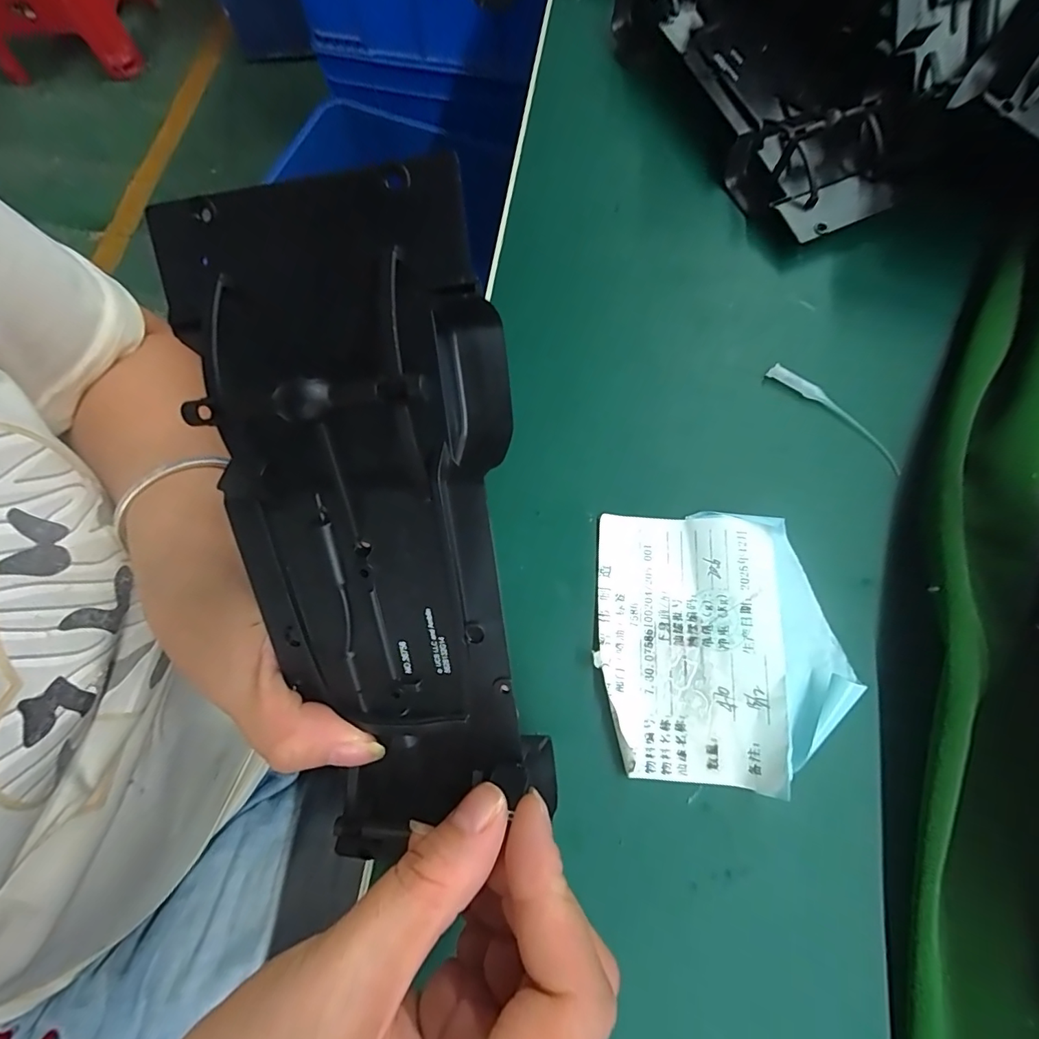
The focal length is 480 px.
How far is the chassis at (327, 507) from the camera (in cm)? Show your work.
Edge pixels: (263, 184), (397, 858)
Actual span ≈ 17.5 cm
Apparent span = √((397 - 263)² + (858 - 184)²) = 687 px
Depth = focal length × actual span / apparent span = 480 × 17.5 / 687 = 12.2 cm
